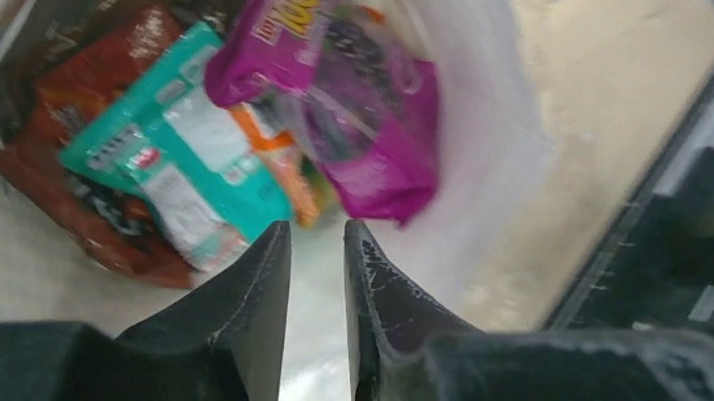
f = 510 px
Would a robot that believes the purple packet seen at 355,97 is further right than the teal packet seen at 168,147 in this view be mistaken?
No
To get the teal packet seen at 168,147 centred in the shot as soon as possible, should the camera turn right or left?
Left
